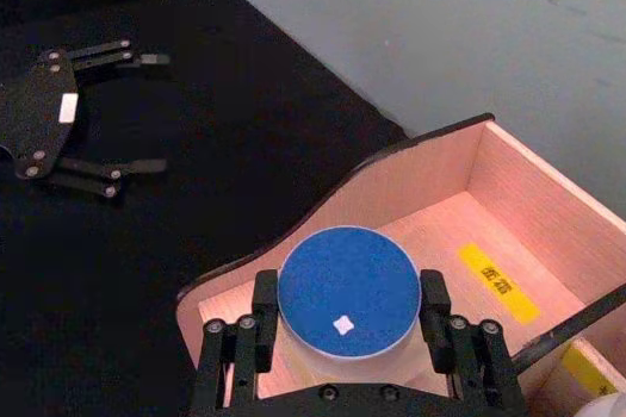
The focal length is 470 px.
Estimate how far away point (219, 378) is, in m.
0.120
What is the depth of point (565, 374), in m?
0.182
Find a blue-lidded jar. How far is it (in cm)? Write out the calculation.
Position in the image: (347, 306)
Opposite edges: (278, 292), (420, 292)
Span in the image = 420 − 278 = 142 px
Physical span ≈ 4.7 cm
Distance = focal length × physical span ÷ span in the image = 470 × 4.7 ÷ 142 = 15.6 cm
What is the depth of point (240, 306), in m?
0.230
